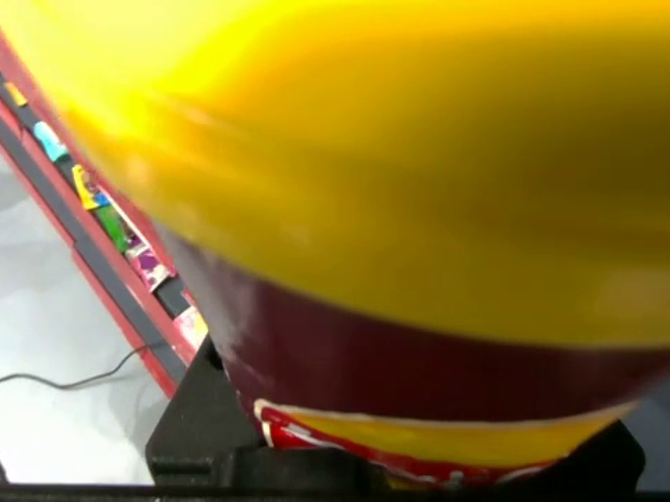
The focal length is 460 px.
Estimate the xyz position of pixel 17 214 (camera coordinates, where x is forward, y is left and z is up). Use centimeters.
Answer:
(145.6, 101.7, 11.8)

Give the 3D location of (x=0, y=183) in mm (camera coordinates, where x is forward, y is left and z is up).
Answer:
(1526, 1123, 227)

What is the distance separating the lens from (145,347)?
112.9 cm

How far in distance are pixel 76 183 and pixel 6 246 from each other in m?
0.692

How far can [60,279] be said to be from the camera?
133.1 centimetres

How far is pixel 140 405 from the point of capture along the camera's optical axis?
113.9 cm

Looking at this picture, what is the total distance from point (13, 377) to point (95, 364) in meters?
0.212

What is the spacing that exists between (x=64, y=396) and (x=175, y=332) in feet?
2.093

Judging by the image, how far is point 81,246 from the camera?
1.307m

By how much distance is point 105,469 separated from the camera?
3.496 ft

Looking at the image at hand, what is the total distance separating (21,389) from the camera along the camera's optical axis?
3.828ft

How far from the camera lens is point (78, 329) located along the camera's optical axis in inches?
49.18

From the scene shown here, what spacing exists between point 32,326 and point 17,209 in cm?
44.7

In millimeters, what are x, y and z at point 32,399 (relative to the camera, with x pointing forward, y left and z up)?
(1151, 766, -377)

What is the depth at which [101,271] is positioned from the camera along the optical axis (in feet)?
4.126

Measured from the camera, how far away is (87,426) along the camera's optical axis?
1.117m

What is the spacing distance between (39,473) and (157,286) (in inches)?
26.30
